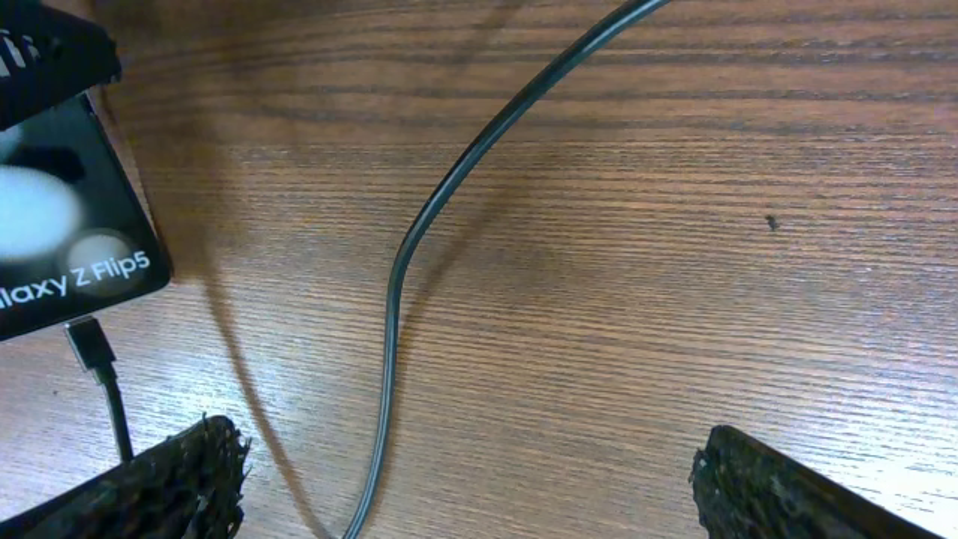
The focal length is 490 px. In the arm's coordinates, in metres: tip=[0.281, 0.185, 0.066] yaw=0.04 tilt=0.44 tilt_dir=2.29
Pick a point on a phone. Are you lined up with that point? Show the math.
Phone: at (68, 225)
Where the gripper would land: (536, 352)
Gap right in the picture ≈ -0.170 m
Gap up in the picture ≈ 0.042 m
Picture right, in the arm's axes = (cos(yaw), sin(yaw)) = (cos(0.04), sin(0.04)) = (0.999, 0.040)
Picture up, in the arm's axes = (-sin(yaw), cos(yaw)) = (-0.040, 0.999)
Move = gap right × picture right + gap up × picture up = -0.170 × (0.999, 0.040) + 0.042 × (-0.040, 0.999) = (-0.172, 0.035) m
Target = tip + move = (0.281, 0.185) + (-0.172, 0.035) = (0.109, 0.220) m
Distance to move = √((-0.172)² + 0.035²) = 0.176 m
Lined up (within 0.02 m)? 0.176 ≥ 0.02, so no
